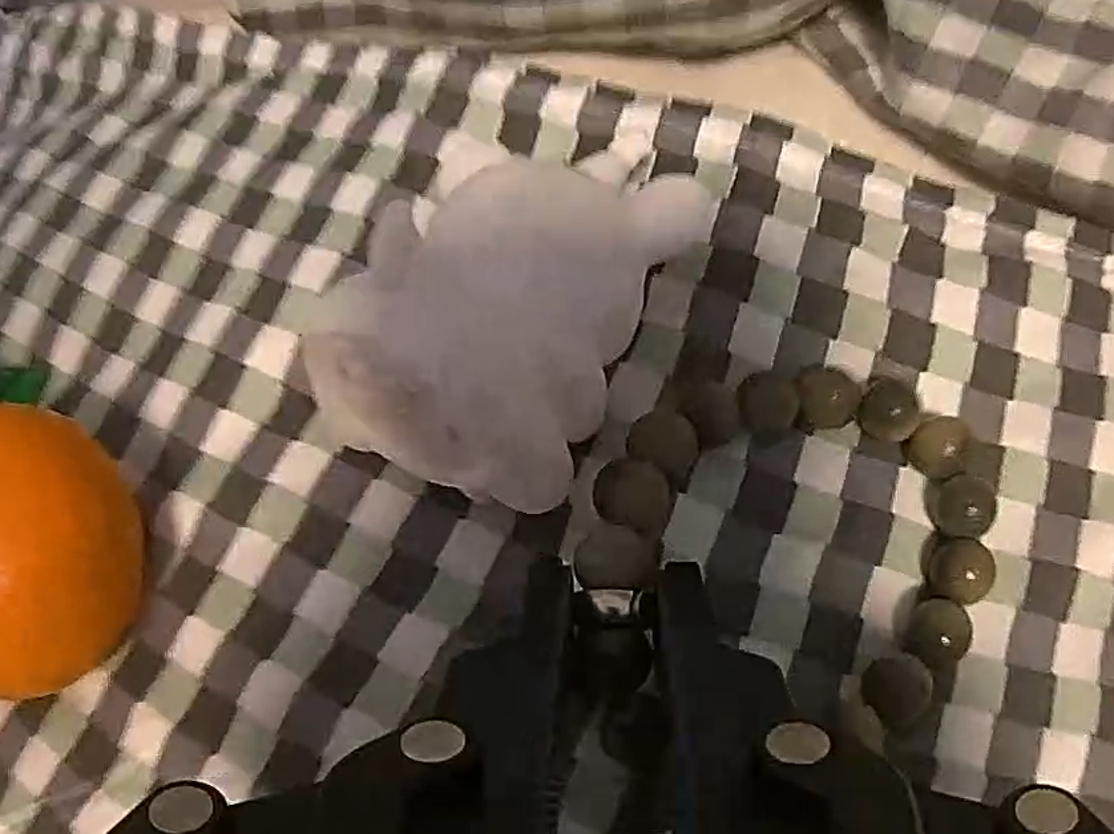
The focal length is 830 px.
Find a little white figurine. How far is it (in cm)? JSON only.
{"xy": [460, 359], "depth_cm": 11.7}
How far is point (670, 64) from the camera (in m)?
0.20
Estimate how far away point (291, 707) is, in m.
0.12
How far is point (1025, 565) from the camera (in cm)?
13.1
